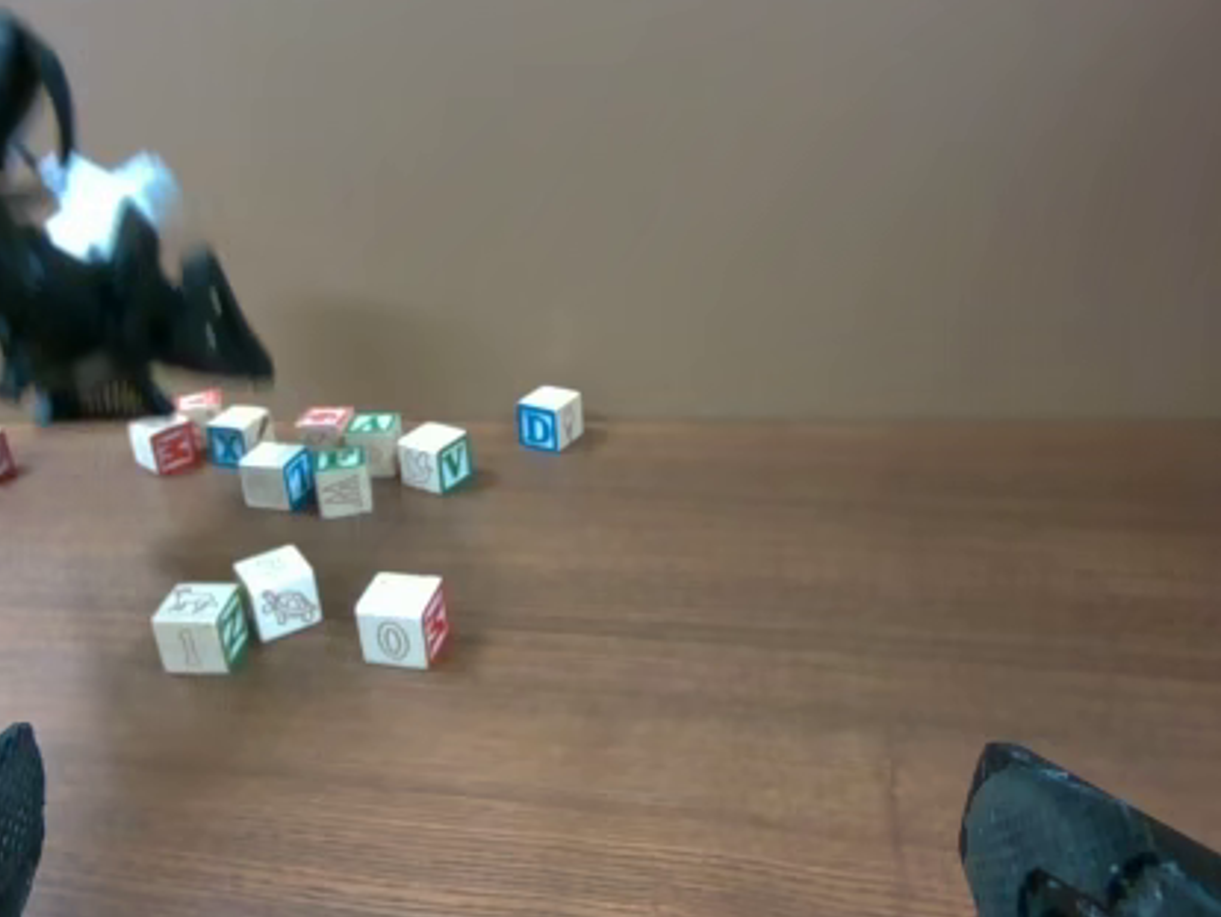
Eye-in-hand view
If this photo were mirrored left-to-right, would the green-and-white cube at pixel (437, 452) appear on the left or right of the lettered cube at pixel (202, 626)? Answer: left
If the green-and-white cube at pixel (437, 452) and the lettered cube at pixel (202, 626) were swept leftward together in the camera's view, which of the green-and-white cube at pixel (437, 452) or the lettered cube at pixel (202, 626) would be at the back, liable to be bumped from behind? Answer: the green-and-white cube
